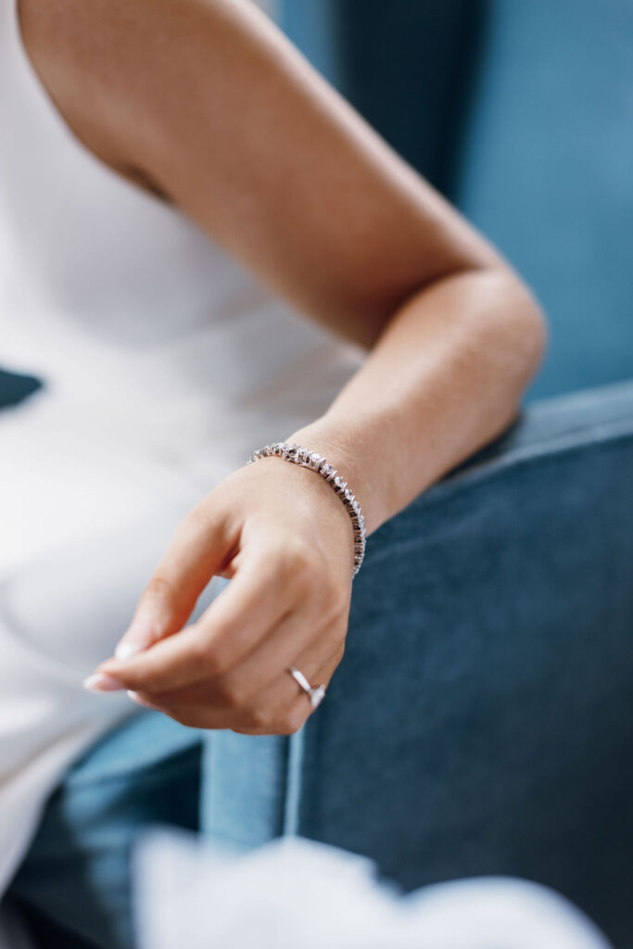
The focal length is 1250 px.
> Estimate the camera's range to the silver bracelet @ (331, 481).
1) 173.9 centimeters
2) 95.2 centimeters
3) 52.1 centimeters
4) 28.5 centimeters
3)
